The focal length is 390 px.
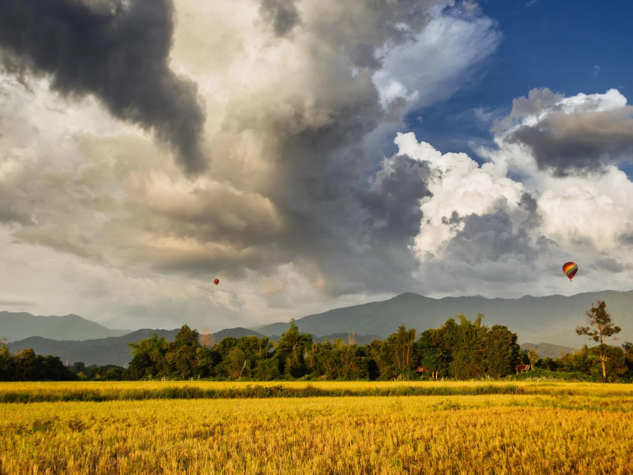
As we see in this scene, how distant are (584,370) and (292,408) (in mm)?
72330

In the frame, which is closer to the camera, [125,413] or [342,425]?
[342,425]

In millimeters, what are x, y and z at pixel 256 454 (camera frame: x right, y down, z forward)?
(-1703, 6045, 10851)

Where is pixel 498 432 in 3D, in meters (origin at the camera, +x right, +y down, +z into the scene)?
(6.44, 6.96, 14.30)

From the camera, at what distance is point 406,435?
13.7 meters

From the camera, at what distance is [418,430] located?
1448 cm

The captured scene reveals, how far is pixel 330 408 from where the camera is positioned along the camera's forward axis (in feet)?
77.6

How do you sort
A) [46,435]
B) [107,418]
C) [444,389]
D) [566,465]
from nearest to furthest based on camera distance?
1. [566,465]
2. [46,435]
3. [107,418]
4. [444,389]

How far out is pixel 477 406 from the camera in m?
25.9

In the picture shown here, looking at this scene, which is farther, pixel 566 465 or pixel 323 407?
pixel 323 407

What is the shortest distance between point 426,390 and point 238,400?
2044 cm

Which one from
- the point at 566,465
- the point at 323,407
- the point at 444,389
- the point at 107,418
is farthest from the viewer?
the point at 444,389

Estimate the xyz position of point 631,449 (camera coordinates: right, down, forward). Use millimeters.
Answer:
(8954, 6037, 11617)

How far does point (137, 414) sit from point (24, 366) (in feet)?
235

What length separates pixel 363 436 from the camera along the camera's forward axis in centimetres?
1347

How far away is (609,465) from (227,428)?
12542 millimetres

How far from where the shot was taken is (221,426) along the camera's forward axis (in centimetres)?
1640

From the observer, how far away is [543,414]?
1959 cm

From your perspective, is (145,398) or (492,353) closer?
(145,398)

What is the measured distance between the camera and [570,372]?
71569mm

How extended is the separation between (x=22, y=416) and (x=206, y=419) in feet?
31.3

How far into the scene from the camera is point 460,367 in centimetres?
7850

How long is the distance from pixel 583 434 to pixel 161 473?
13.8 m
